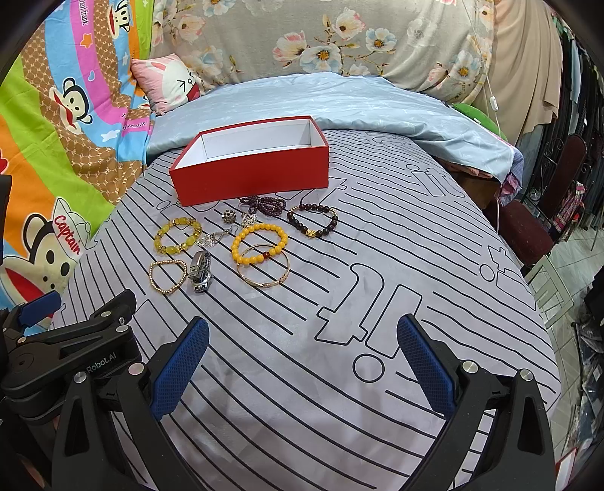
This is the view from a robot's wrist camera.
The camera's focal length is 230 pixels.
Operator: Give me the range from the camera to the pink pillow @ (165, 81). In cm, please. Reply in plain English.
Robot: From where the picture was taken, the pink pillow @ (165, 81) is about 70 centimetres away.
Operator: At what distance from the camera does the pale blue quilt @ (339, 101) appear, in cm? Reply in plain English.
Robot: The camera sees the pale blue quilt @ (339, 101) at a depth of 64 centimetres.
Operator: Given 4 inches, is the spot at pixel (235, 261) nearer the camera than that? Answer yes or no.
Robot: No.
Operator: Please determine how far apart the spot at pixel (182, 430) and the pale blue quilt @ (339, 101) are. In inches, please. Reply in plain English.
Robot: As the crow flies, the spot at pixel (182, 430) to the pale blue quilt @ (339, 101) is 33 inches.
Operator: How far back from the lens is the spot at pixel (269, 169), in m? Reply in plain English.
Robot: From the viewpoint of this photo, the spot at pixel (269, 169) is 0.30 metres away.
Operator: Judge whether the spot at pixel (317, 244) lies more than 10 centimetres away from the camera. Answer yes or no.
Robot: Yes.
